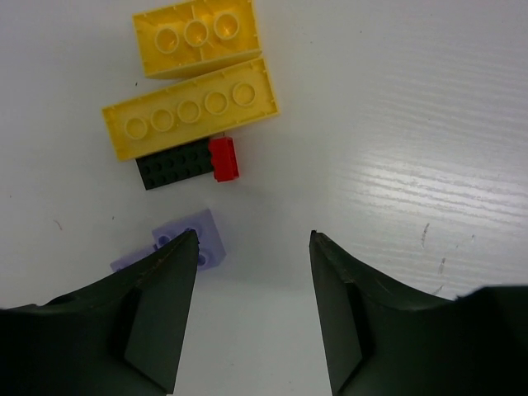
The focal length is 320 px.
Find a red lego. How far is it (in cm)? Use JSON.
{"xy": [220, 148], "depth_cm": 17.9}
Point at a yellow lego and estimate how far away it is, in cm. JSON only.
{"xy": [191, 39], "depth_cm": 16.5}
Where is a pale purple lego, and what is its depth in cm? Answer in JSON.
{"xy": [200, 222], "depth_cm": 18.4}
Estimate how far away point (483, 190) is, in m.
0.18
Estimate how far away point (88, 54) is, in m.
0.19
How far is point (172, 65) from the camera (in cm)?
16.8
